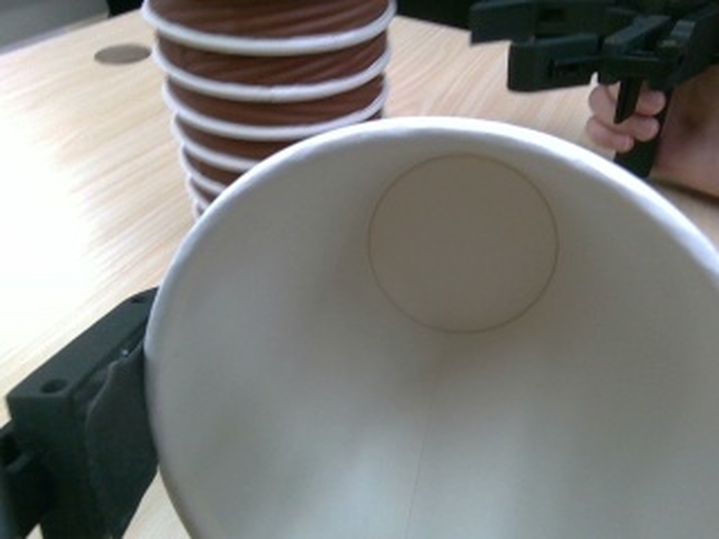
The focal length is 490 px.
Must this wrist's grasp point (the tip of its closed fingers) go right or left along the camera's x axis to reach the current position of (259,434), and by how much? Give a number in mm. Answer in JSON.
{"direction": "left", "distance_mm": 28}

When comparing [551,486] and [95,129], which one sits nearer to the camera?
[551,486]

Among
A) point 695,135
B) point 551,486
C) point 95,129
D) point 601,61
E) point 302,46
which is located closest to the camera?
point 551,486

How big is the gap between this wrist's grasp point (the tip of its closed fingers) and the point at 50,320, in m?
0.198

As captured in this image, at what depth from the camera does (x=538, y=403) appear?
0.289ft

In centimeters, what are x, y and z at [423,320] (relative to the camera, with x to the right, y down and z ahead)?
(1.5, 1.1, 11.0)

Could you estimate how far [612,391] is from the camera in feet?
0.249

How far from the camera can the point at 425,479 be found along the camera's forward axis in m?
0.089

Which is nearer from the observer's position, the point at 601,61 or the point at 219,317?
the point at 219,317

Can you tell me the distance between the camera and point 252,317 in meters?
0.079

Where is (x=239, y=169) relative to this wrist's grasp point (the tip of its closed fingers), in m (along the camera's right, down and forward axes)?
(-0.055, -0.044, 0.065)

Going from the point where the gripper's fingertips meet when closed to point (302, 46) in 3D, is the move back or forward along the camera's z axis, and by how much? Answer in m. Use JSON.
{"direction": "forward", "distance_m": 0.035}

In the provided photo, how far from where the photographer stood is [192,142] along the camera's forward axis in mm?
184

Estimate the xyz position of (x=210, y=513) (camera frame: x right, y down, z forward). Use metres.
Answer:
(-0.022, 0.037, 0.073)

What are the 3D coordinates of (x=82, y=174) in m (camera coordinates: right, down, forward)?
(-0.179, -0.062, 0.318)

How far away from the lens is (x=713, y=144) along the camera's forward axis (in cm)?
29.5

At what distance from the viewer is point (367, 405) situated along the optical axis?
94mm

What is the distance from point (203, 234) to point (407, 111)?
36.8cm

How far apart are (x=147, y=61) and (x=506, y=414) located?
47.3 cm

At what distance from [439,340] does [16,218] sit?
0.281 meters

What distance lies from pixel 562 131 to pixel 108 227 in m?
0.337

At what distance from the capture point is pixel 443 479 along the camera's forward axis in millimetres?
88

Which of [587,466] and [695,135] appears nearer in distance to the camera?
[587,466]

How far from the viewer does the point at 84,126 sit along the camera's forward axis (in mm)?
361

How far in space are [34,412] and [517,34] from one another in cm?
32.4

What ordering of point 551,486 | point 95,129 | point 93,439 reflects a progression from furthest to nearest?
1. point 95,129
2. point 551,486
3. point 93,439

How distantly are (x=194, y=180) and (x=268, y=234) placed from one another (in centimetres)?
14.5
